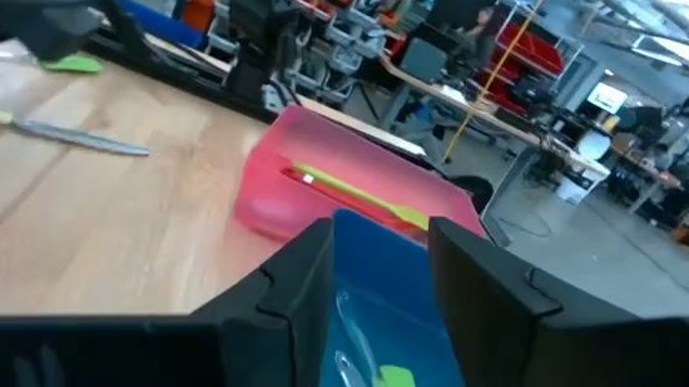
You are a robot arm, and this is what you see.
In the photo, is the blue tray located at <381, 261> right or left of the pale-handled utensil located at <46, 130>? right
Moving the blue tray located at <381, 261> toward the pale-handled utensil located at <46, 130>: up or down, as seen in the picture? up
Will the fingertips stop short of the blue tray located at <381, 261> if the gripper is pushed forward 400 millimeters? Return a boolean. False
